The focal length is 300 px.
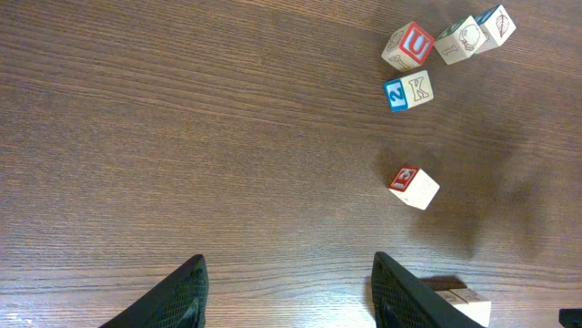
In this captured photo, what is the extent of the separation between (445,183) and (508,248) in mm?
129

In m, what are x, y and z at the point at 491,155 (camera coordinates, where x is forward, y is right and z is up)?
(0.347, 0.236, 0.011)

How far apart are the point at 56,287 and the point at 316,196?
0.777 ft

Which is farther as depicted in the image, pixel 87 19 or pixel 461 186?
pixel 461 186

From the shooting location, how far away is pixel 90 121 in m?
0.241

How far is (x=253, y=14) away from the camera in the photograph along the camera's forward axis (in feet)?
0.882

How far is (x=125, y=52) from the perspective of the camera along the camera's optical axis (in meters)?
0.245

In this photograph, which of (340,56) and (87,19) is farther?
(340,56)

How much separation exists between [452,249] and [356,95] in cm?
21.1

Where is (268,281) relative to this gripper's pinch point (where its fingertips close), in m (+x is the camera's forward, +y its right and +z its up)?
(0.192, -0.022, -0.079)

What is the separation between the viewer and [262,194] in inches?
11.06

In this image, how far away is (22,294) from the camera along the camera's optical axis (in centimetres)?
23.7

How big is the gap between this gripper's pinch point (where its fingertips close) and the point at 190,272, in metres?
0.031

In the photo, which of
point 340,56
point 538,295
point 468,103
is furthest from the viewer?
point 538,295

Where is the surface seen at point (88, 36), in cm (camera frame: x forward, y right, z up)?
(23.7, -16.5, 10.4)

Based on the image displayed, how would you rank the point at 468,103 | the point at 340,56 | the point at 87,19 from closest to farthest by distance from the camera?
1. the point at 87,19
2. the point at 340,56
3. the point at 468,103

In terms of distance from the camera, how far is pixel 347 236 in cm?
30.6

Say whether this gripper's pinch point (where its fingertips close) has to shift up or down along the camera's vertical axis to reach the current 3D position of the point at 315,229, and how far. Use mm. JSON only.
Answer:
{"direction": "down", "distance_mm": 30}

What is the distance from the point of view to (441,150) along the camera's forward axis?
329mm

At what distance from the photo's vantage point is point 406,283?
72 mm

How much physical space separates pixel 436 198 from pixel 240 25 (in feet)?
0.894

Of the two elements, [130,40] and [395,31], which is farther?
[395,31]

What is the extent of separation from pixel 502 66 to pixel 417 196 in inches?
7.82

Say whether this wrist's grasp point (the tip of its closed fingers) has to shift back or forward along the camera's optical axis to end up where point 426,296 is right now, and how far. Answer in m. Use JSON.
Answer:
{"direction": "back", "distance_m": 0.029}

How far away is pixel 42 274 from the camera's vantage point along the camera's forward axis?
239 millimetres

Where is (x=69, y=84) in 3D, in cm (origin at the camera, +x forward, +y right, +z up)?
(23.6, -18.0, 6.5)

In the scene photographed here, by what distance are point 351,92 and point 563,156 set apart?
1.004 feet
